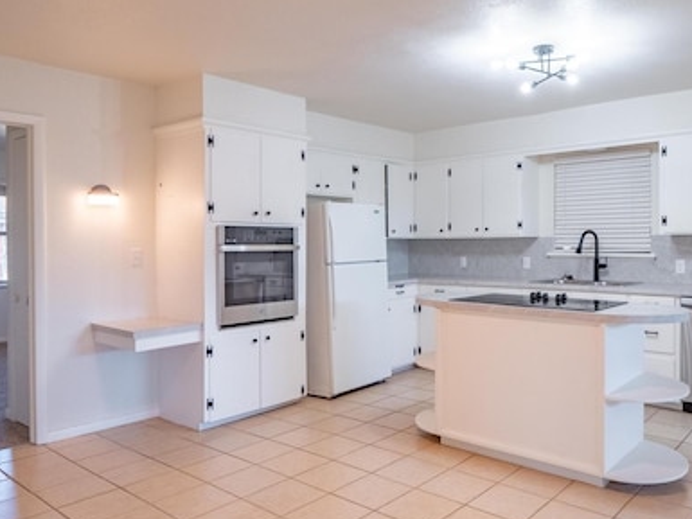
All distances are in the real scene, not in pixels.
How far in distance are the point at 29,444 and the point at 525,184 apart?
4476 millimetres

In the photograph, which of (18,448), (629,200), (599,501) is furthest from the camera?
(629,200)

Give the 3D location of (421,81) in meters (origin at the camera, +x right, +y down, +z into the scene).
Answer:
(0.57, -1.32, 4.42)

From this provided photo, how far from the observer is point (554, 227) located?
18.7 feet

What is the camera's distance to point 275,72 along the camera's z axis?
427 centimetres

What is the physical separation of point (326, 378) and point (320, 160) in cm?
197

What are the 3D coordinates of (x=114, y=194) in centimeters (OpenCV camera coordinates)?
(-161, -46, 449)

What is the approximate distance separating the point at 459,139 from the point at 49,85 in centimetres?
362

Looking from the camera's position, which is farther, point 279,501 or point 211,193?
point 211,193

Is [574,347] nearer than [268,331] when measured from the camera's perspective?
Yes

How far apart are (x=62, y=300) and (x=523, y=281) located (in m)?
3.94

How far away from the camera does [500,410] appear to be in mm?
3500

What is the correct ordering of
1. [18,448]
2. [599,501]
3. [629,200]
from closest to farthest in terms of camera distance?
[599,501] < [18,448] < [629,200]

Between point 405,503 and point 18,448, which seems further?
point 18,448

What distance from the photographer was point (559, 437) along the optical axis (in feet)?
10.6

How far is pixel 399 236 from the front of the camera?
20.9ft

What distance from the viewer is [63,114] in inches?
172

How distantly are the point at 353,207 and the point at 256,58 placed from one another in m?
1.64

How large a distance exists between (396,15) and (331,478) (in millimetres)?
2544

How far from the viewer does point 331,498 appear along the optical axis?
10.3 feet

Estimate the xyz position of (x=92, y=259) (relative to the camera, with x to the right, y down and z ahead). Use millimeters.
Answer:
(-1752, -2, 4492)

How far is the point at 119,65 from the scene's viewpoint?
4.21 meters

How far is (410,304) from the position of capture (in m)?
6.06
